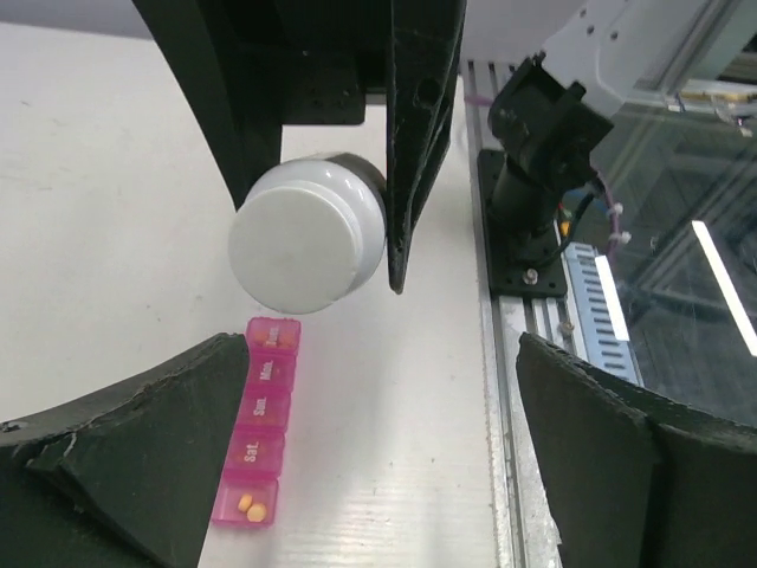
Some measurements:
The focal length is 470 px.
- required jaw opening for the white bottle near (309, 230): 5.0 centimeters.
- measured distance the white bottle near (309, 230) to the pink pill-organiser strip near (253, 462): 20.6 centimeters.
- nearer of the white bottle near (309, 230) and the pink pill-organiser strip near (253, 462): The white bottle.
